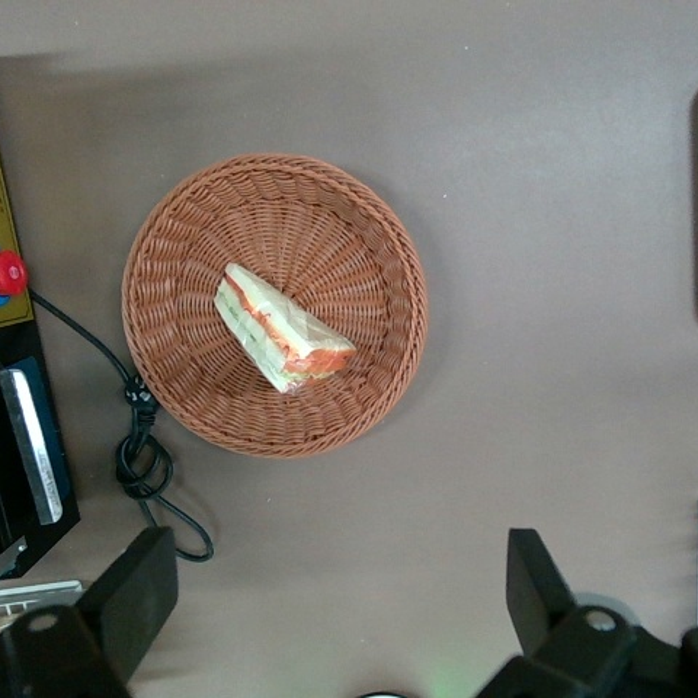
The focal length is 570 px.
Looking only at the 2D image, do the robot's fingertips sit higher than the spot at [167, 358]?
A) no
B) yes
A
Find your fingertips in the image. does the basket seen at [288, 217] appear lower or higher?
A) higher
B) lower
A
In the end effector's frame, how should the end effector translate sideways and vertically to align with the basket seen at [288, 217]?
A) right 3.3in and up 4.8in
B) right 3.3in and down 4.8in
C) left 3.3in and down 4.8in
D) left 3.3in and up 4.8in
D
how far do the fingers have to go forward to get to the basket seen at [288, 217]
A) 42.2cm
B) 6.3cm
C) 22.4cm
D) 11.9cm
A
